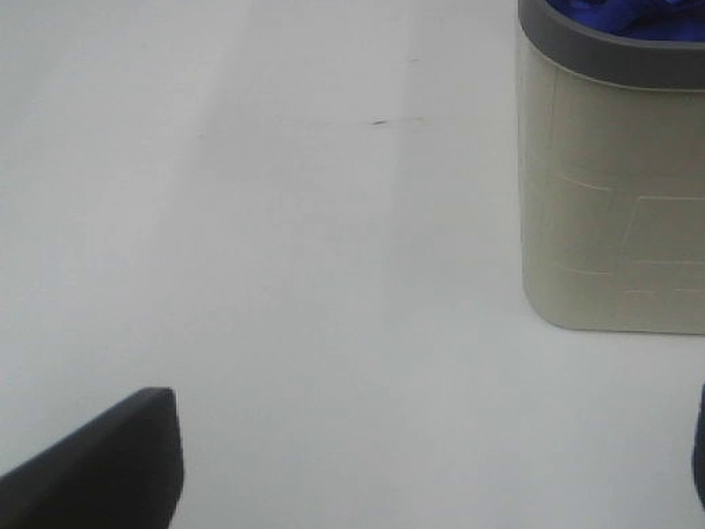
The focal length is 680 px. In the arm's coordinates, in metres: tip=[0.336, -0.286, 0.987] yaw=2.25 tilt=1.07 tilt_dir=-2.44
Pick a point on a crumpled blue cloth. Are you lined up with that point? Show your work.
Crumpled blue cloth: pixel (651, 4)
Spot straight below the gripper: below the picture
Error right in the picture ≈ 0.147 m
Error up in the picture ≈ 0.368 m
Picture right, in the arm's axes = (cos(yaw), sin(yaw)) = (cos(2.25), sin(2.25)) = (-0.628, 0.778)
Picture up, in the arm's axes = (-sin(yaw), cos(yaw)) = (-0.778, -0.628)
Move = error right · picture right + error up · picture up = 0.147 · (-0.628, 0.778) + 0.368 · (-0.778, -0.628) = (-0.379, -0.117) m
Target = tip + move = (0.336, -0.286) + (-0.379, -0.117) = (-0.043, -0.403) m
Length of the move = √((-0.379)² + (-0.117)²) = 0.397 m
Lined up (within 0.02 m)? 0.397 ≥ 0.02, so no
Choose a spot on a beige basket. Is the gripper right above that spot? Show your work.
Beige basket: pixel (692, 212)
Spot straight below the gripper: below the picture
Error right in the picture ≈ 0.121 m
Error up in the picture ≈ 0.167 m
Picture right, in the arm's axes = (cos(yaw), sin(yaw)) = (cos(2.25), sin(2.25)) = (-0.628, 0.778)
Picture up, in the arm's axes = (-sin(yaw), cos(yaw)) = (-0.778, -0.628)
Move = error right · picture right + error up · picture up = 0.121 · (-0.628, 0.778) + 0.167 · (-0.778, -0.628) = (-0.206, -0.011) m
Target = tip + move = (0.336, -0.286) + (-0.206, -0.011) = (0.130, -0.297) m
Length of the move = √((-0.206)² + (-0.011)²) = 0.206 m
Lined up (within 0.02 m)? 0.206 ≥ 0.02, so no
